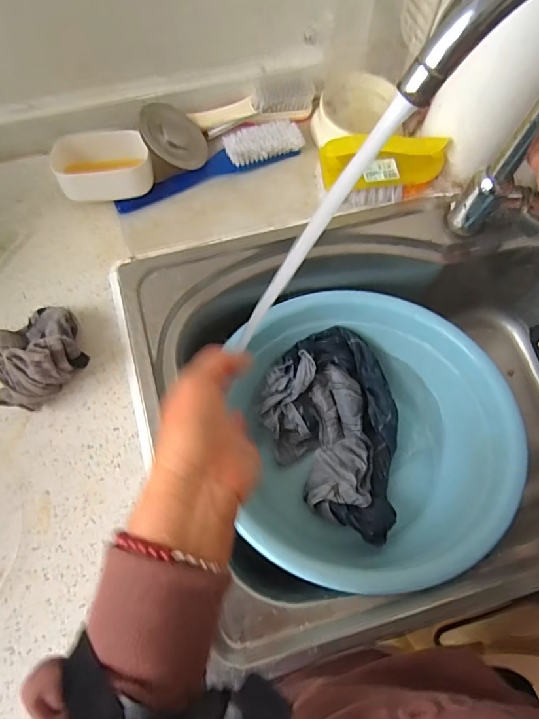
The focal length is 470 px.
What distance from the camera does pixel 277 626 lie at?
1.379 feet

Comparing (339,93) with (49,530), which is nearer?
(49,530)

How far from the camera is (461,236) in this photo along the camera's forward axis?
21.61 inches

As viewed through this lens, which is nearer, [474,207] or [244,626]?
[244,626]

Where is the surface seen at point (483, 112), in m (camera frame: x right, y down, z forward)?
(0.218, -0.251, 0.480)

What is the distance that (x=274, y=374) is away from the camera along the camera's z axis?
620 millimetres

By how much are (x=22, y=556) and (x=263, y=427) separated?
0.967 ft

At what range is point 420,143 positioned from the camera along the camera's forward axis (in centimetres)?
52.4

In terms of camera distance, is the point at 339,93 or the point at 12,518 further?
the point at 339,93

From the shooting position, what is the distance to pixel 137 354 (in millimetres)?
486

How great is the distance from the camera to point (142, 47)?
1.691 feet

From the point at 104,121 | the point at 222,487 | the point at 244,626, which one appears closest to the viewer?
the point at 222,487

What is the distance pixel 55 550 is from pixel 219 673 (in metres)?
0.180

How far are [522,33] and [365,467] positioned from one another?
1.491 feet

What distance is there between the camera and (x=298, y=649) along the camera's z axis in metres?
0.406

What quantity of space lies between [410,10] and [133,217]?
1.222ft

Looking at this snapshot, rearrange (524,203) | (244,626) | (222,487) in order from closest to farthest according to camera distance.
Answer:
(222,487), (244,626), (524,203)

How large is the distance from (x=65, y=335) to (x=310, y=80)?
41.4 cm

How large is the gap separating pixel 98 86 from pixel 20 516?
0.464m

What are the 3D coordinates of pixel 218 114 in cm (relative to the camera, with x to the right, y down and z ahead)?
(-6.2, -30.1, 58.0)

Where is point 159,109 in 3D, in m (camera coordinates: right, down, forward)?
(-0.124, -0.280, 0.530)

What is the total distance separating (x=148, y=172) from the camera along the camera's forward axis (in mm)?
533

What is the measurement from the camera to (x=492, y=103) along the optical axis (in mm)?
469
